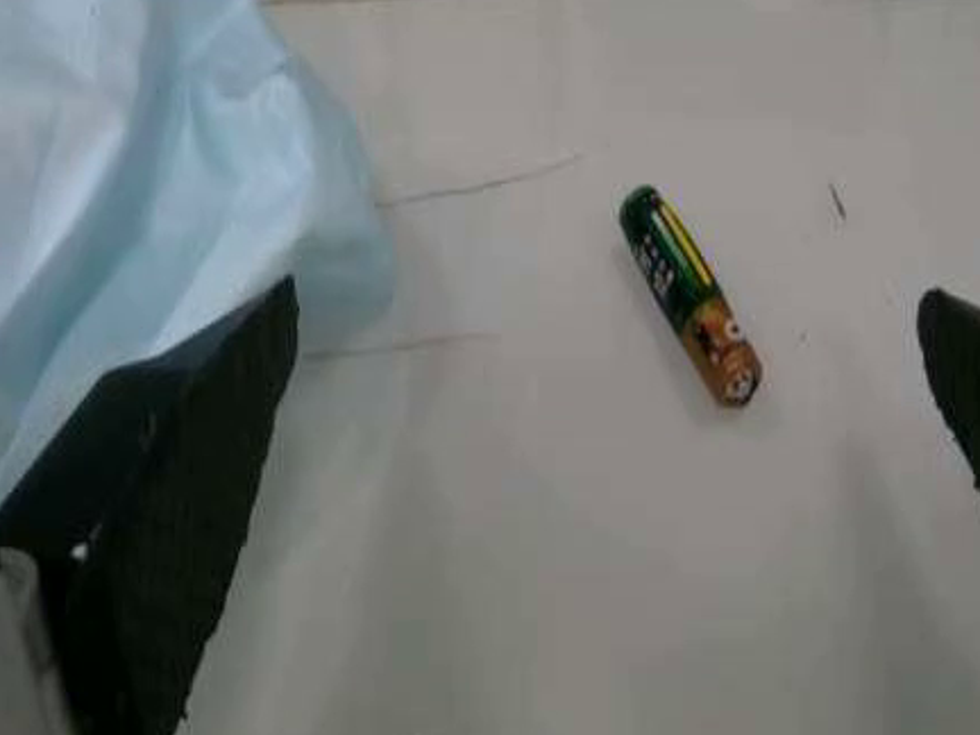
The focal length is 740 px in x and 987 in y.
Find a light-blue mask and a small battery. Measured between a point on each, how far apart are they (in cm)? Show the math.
Light-blue mask: pixel (17, 271), depth ≈ 11.4 cm
Small battery: pixel (693, 296), depth ≈ 14.7 cm
Offset in the image plane ≈ 11.3 cm
Depth offset = 14.7 − 11.4 = 3.3 cm
Straight-line distance = √(offset in the image plane² + depth offset²) = √(11.3² + 3.3²) = 11.8 cm
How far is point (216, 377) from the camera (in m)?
0.09
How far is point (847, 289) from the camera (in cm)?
15.5
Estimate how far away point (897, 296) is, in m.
0.15
